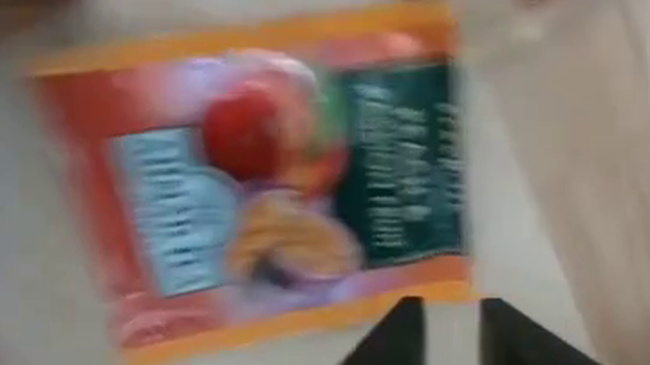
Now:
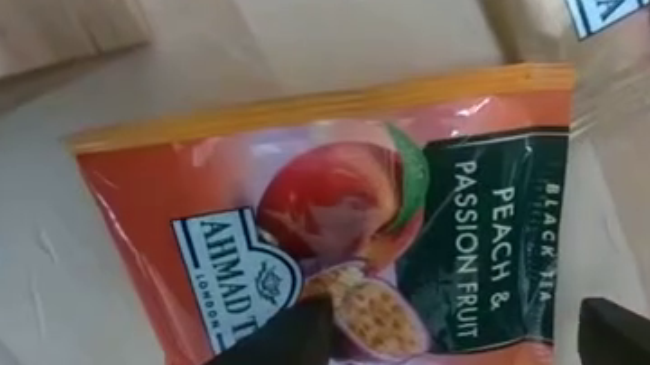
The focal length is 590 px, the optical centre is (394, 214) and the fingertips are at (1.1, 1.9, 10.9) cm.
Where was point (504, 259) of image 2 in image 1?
[419, 176]
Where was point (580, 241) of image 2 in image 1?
[481, 159]
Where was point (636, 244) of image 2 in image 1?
[527, 162]
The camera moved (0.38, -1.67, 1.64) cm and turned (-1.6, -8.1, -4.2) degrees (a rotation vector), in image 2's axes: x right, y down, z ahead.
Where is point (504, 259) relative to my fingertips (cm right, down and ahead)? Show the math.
Match in image 1: (419, 176)
Lens distortion: small
With the camera's turn undone = (419, 176) rotated by (1.6, 8.1, 4.2) degrees = (507, 164)
Parallax in y = 164 - 259 = -95 px
Pixels from centre = 164 - 214 = -50 px
Depth = (focal length * move down - pixels from centre * move ahead) / parallax = (590 * (-1.67) - (-50) * 1.64) / (-95) = (-985.3 - (-82)) / (-95) = -903.3 / (-95) = 9.5 cm
Right of the camera = (x - centre x) * depth / focal length = (504 - 394) * 9.5 / 590 = 1.8 cm
Down from the camera = (y - centre y) * depth / focal length = (259 - 214) * 9.5 / 590 = 0.7 cm
Offset = (right, down, depth) - fingertips = (1.8, 0.7, 9.5) - (1.1, 1.9, 10.9) = (0.7, -1.2, -1.4) cm
Between the fingers? maybe
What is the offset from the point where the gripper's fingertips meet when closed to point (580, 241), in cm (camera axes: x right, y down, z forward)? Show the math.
Match in image 1: (481, 159)
Lens distortion: small
With the camera's turn undone = (481, 159) rotated by (1.6, 8.1, 4.2) degrees = (574, 150)
Parallax in y = 150 - 241 = -91 px
Pixels from centre = 150 - 214 = -64 px
Depth = (focal length * move down - pixels from centre * move ahead) / parallax = (590 * (-1.67) - (-64) * 1.64) / (-91) = (-985.3 - (-104.96)) / (-91) = -880.34 / (-91) = 9.7 cm
Right of the camera = (x - centre x) * depth / focal length = (580 - 394) * 9.7 / 590 = 3.1 cm
Down from the camera = (y - centre y) * depth / focal length = (241 - 214) * 9.7 / 590 = 0.4 cm
Offset = (right, down, depth) - fingertips = (3.1, 0.4, 9.7) - (1.1, 1.9, 10.9) = (2.0, -1.5, -1.2) cm
Between the fingers? maybe
